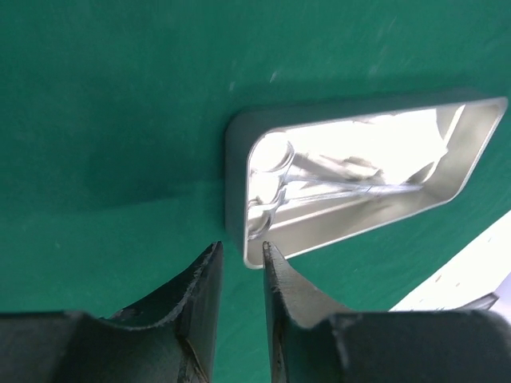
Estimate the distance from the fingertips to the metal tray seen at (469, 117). 210 millimetres.
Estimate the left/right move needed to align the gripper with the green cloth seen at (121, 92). 49 millimetres to the left.
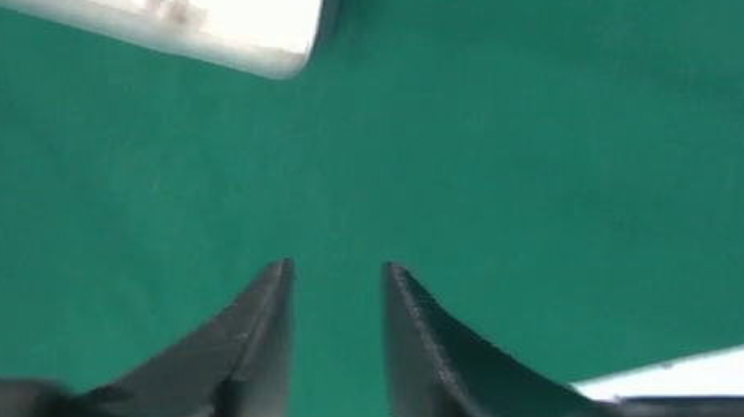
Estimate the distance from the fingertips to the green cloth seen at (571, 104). 130 millimetres.
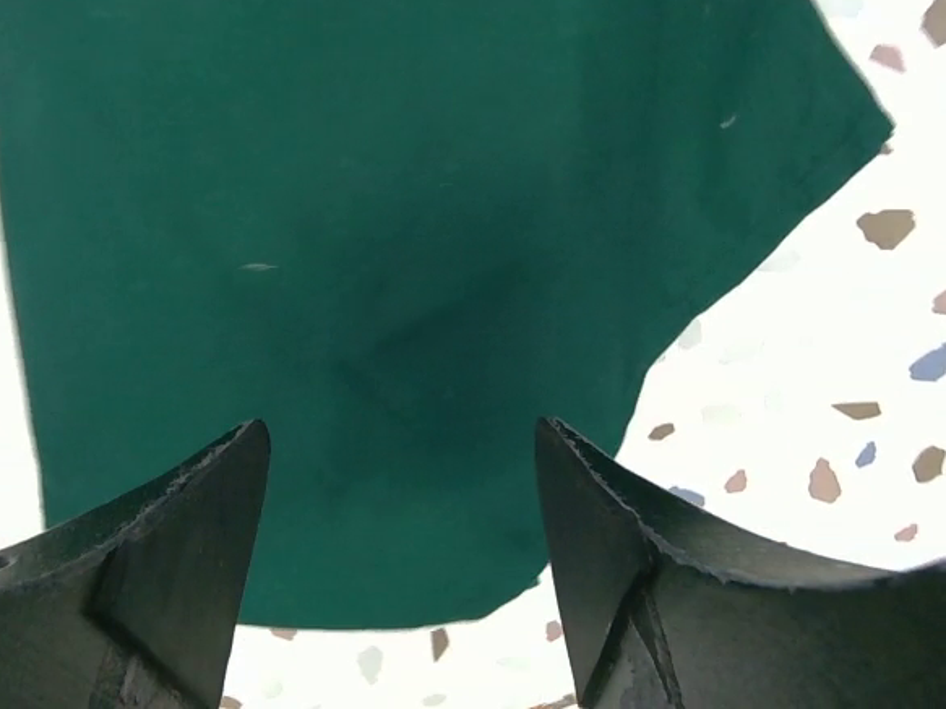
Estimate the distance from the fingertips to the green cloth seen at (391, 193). 79 millimetres.
